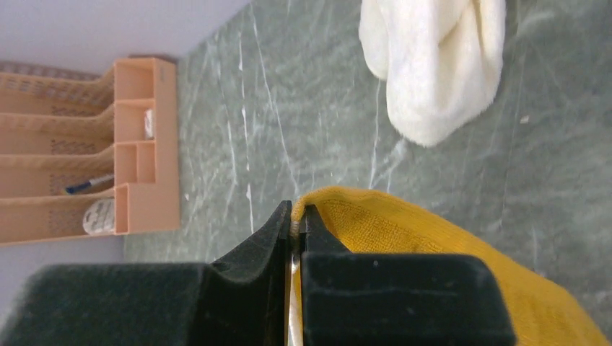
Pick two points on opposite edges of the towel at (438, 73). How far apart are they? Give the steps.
Physical size: about 10.7 cm
Endpoints: (373, 73), (500, 73)
Apparent size = 500 - 373 = 127 px
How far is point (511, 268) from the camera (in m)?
0.190
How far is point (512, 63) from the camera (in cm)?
24.1
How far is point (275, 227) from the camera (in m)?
0.106
